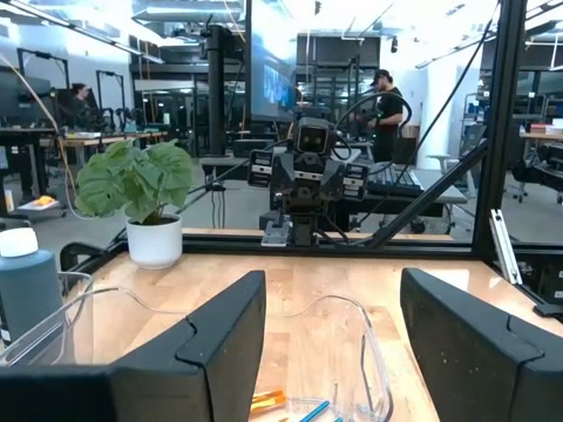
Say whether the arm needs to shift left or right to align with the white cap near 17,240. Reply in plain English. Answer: Left, no doubt.
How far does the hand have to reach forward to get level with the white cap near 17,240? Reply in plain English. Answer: Approx. 8 inches.
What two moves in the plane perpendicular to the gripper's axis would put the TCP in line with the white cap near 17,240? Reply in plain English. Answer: It's 10 inches to the left and 3 inches down in the gripper's frame.
